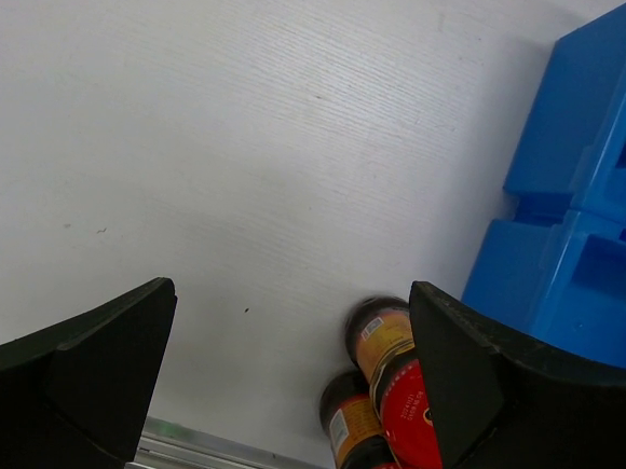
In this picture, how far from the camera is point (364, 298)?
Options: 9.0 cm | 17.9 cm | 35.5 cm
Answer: 35.5 cm
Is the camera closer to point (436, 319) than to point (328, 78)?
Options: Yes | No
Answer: Yes
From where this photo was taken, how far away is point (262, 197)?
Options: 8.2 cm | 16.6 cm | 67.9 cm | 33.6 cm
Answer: 33.6 cm
